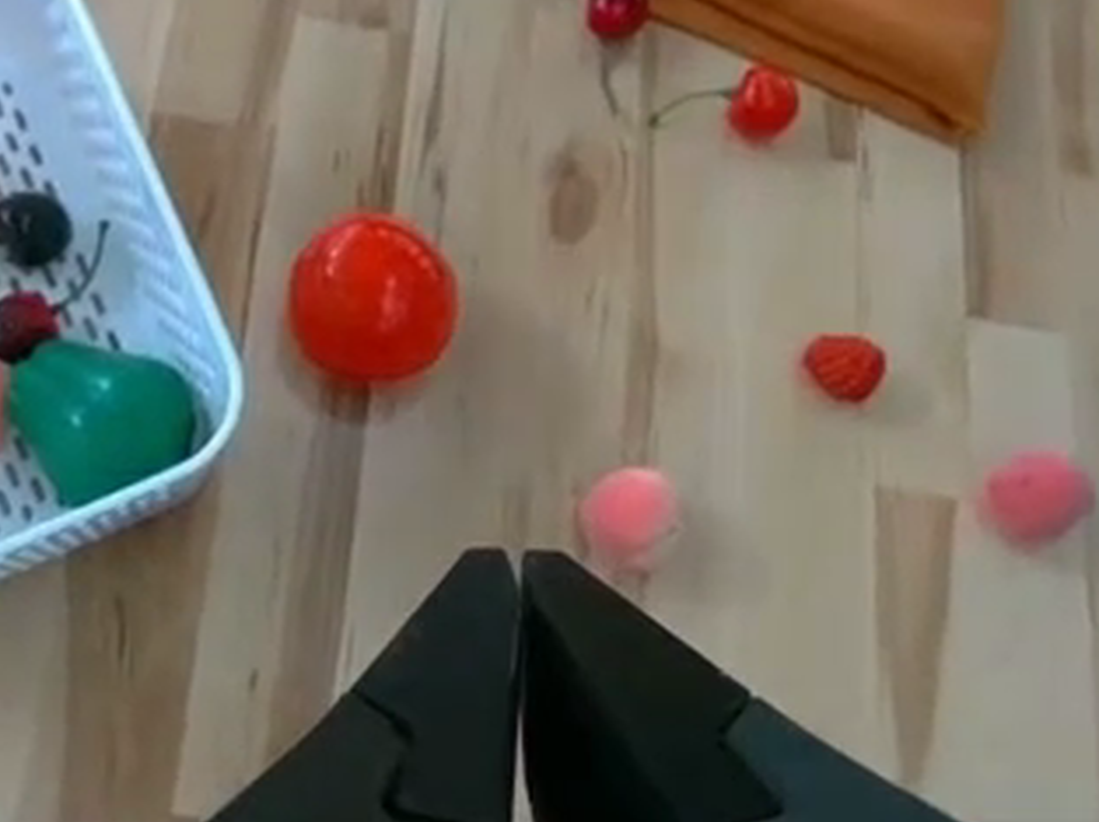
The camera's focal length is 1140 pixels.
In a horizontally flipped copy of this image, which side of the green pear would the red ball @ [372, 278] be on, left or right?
left
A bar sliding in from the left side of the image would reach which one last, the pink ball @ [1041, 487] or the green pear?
the pink ball
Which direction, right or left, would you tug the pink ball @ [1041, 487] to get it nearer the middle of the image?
left
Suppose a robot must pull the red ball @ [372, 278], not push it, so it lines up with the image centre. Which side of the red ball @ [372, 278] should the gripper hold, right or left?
right
